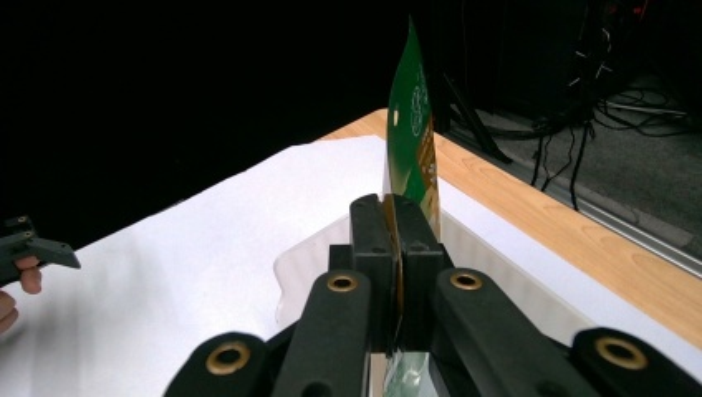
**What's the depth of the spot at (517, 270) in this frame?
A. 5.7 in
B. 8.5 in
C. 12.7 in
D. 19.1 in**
B. 8.5 in

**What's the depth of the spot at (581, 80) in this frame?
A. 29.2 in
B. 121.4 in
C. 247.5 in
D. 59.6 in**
D. 59.6 in

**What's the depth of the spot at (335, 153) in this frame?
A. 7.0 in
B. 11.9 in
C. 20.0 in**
C. 20.0 in

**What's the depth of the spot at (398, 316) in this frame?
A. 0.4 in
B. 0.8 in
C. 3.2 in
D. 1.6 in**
C. 3.2 in

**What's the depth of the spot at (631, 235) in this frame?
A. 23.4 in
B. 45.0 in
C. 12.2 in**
B. 45.0 in

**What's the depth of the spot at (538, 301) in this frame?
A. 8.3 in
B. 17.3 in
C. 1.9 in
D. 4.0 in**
A. 8.3 in

